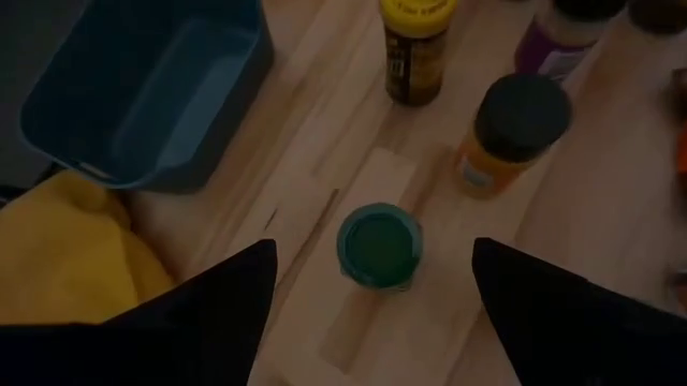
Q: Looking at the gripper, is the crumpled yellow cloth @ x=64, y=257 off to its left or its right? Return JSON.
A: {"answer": "left"}
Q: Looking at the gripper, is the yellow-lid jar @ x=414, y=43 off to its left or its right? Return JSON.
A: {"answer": "right"}
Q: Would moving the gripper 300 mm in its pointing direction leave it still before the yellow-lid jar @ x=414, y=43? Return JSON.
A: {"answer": false}
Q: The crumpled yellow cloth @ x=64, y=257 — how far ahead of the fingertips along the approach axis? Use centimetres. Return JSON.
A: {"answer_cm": 15.0}
